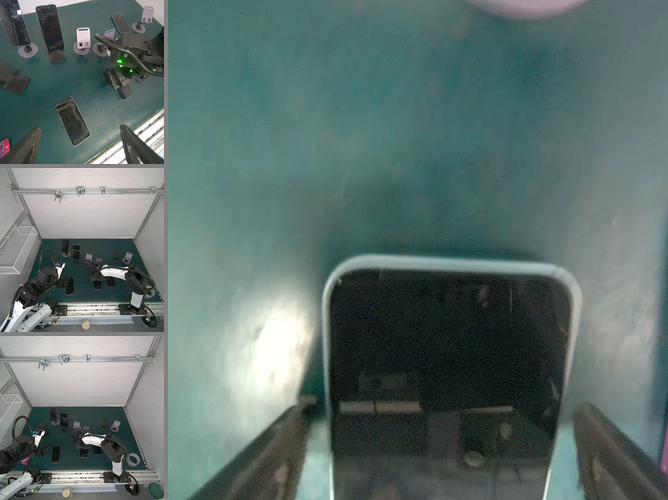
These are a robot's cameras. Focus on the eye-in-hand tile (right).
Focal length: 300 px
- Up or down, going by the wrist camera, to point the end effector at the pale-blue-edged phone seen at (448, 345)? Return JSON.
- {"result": "up"}
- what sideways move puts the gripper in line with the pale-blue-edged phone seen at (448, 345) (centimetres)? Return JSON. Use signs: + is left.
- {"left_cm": -0.3}
